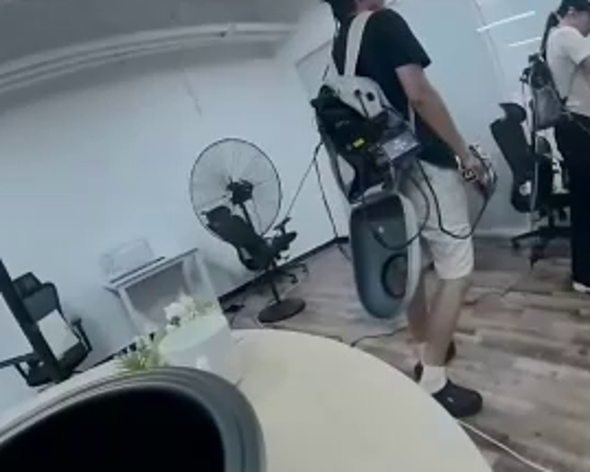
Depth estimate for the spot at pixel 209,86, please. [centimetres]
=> 365.0
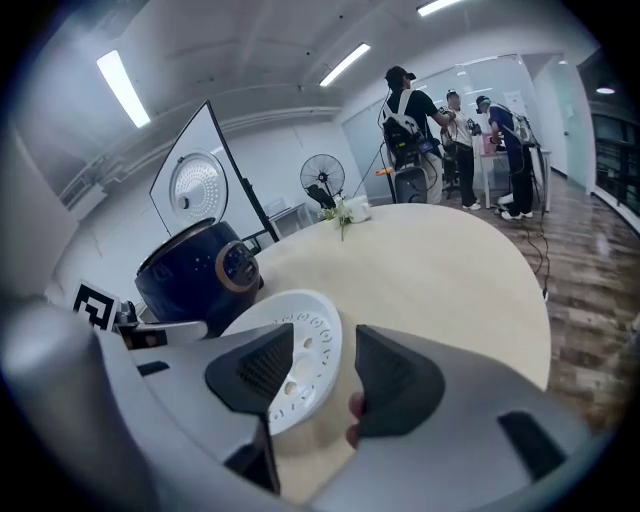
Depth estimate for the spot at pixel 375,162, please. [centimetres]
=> 340.6
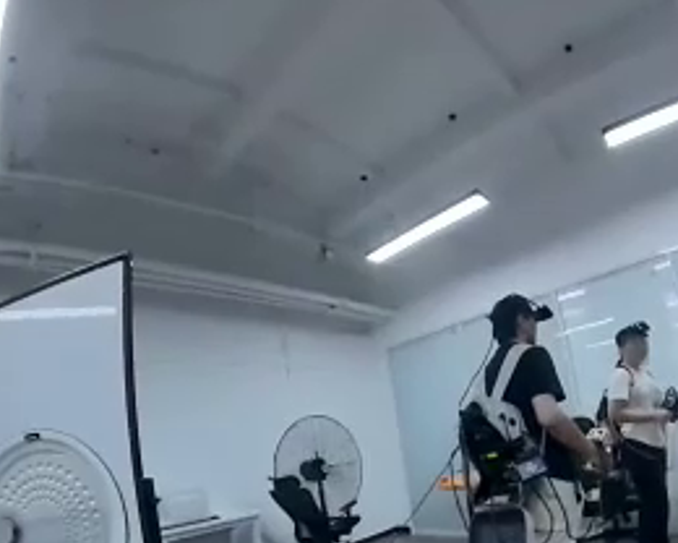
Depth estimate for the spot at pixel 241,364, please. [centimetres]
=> 369.0
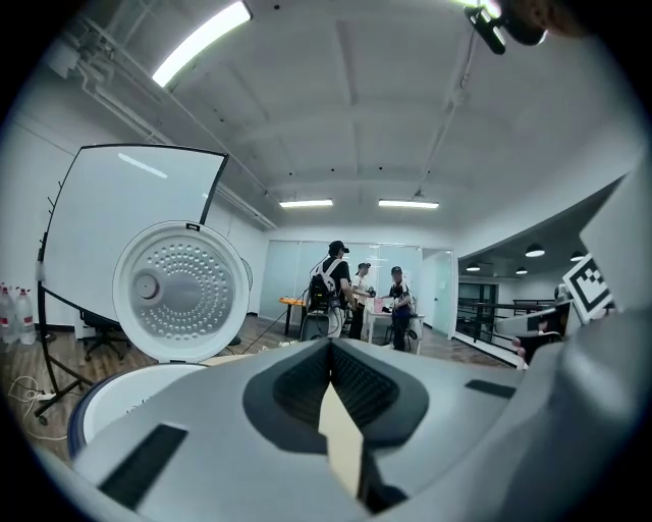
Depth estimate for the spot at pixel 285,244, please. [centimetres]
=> 432.9
